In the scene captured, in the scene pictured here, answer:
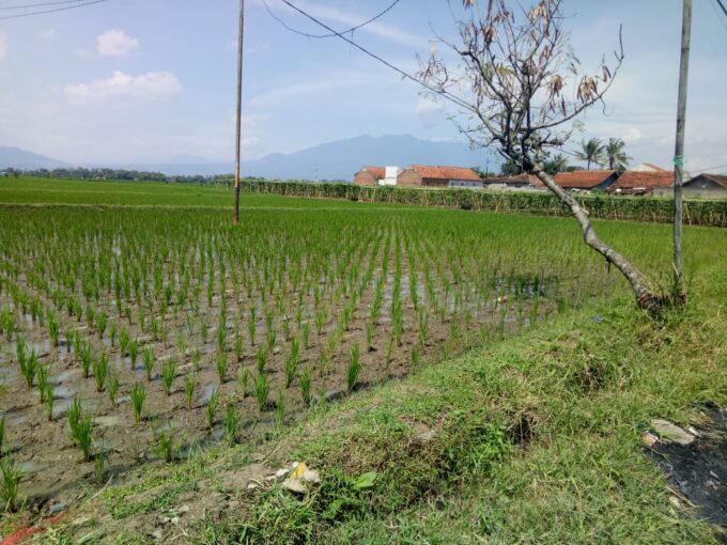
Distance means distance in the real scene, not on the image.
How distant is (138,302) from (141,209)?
13685 mm

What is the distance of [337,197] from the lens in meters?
43.9

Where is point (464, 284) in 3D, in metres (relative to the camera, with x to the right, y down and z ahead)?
(1.71, 0.21, 8.39)

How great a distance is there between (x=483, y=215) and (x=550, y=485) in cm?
2328

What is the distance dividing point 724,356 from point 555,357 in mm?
1648

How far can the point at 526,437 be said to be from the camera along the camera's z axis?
321 cm

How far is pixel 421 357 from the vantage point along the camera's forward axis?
16.1 ft

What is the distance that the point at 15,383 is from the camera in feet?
12.8

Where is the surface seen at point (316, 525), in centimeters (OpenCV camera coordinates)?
(-21, 113, 221)

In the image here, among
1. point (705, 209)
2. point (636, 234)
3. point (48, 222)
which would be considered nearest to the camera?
point (48, 222)

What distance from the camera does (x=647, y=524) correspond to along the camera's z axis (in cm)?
229

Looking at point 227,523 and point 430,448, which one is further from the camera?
point 430,448

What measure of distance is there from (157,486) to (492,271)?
26.4 feet

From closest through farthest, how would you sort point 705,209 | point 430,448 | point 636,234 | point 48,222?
point 430,448 → point 48,222 → point 636,234 → point 705,209

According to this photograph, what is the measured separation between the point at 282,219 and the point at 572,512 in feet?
50.6

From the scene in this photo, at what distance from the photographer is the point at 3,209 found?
15430 mm

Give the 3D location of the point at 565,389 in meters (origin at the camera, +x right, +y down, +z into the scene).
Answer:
(1.47, 0.85, 3.61)

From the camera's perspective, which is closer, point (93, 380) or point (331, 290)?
point (93, 380)

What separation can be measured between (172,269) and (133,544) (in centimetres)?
641

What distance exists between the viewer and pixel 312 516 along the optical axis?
223 centimetres

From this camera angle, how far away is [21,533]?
206 cm

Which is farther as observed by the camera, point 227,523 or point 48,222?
point 48,222

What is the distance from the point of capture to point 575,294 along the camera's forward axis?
8148 millimetres
